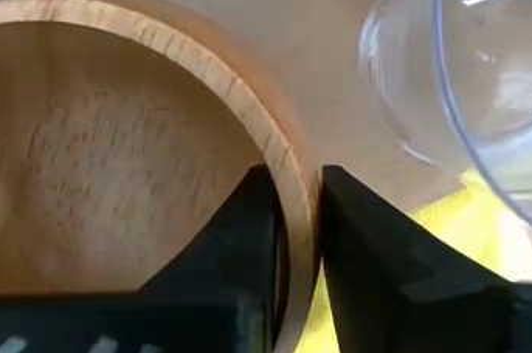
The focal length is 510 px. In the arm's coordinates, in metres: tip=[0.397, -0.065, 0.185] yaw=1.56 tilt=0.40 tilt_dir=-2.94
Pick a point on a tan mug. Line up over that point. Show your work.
Tan mug: at (27, 180)
Going straight down, the gripper lands at: (301, 187)
Gap right in the image: about -0.070 m
Gap up in the image: about -0.001 m
Image right, in the arm's axes = (cos(yaw), sin(yaw)) = (cos(1.56), sin(1.56)) = (0.011, 1.000)
Image up, in the arm's axes = (-sin(yaw), cos(yaw)) = (-1.000, 0.011)
Move = gap right * image right + gap up * image up = -0.070 * (0.011, 1.000) + (-0.001) * (-1.000, 0.011) = (0.000, -0.070) m
Goal = tip + move = (0.397, -0.065) + (0.000, -0.070) = (0.397, -0.135) m
Length of the move = sqrt(0.000^2 + (-0.070)^2) = 0.070 m
Lined up to begin with (within 0.02 m)? 0.070 >= 0.02, so no
